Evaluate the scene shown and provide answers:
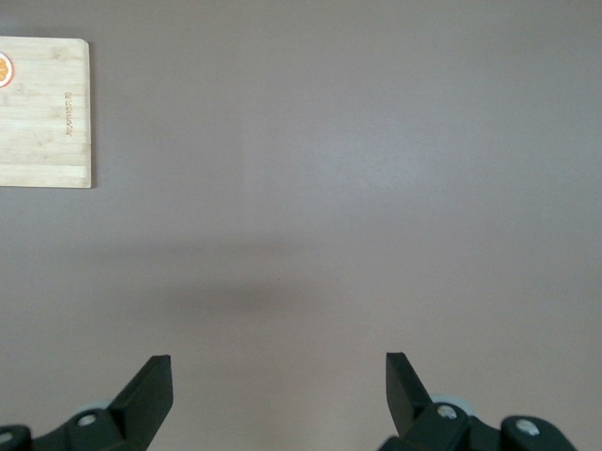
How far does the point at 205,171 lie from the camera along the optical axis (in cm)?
61.0

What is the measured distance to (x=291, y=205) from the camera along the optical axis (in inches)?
24.12

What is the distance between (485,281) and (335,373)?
0.304 meters

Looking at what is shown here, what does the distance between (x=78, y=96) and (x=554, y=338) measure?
2.952 feet

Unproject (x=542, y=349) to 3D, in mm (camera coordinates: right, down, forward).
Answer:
(415, 212, 626)

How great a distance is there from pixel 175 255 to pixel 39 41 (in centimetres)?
40.5

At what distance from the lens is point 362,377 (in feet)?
2.091

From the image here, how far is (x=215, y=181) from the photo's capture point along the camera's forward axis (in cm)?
61.2

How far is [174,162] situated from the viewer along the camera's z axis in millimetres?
610

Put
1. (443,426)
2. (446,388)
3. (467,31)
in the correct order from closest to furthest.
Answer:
1. (443,426)
2. (467,31)
3. (446,388)

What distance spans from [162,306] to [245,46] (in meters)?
0.462

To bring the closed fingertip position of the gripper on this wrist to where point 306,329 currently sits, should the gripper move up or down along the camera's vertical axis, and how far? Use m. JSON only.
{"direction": "down", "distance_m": 0.118}

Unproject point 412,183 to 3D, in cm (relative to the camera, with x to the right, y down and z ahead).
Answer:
(18.1, -7.2, 60.5)

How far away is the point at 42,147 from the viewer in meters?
0.595

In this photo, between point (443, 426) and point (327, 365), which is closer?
point (443, 426)

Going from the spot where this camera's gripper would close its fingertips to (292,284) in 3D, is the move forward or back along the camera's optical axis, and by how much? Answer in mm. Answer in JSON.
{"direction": "forward", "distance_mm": 461}

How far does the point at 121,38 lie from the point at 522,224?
0.734 metres

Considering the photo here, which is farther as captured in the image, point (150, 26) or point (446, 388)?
point (446, 388)

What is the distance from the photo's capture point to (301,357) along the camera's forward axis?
63.6cm

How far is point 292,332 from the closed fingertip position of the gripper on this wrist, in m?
0.485

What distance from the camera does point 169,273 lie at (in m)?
0.628

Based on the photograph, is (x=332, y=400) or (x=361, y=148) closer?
(x=361, y=148)

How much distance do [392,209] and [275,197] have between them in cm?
19.8

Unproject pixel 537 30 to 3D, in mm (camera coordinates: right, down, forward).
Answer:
(375, -316, 578)

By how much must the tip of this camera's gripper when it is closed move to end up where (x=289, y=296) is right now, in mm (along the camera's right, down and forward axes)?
(-14, 60, 463)

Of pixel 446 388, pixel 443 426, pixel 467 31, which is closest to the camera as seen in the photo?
pixel 443 426

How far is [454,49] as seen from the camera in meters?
0.584
